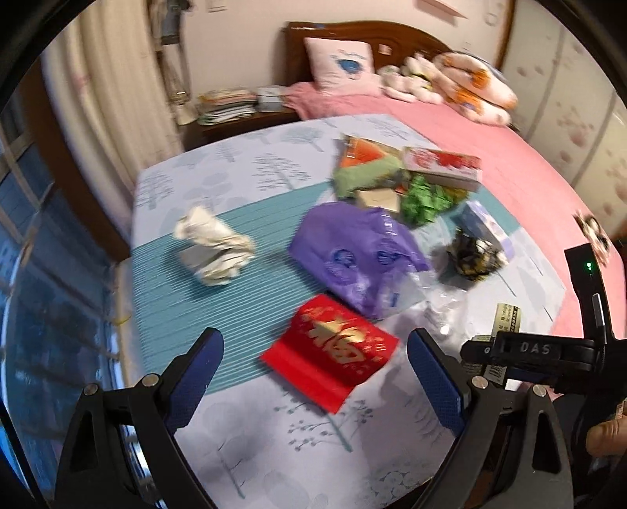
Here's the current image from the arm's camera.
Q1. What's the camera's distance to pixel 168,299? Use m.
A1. 0.248

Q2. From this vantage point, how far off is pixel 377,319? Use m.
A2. 0.226

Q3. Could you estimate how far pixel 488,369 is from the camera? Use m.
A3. 0.156

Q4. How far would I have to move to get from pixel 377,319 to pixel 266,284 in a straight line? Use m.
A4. 0.125

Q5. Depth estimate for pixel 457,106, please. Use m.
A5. 1.154

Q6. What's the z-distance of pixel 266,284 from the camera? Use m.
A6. 0.266

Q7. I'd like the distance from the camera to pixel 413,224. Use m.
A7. 0.327

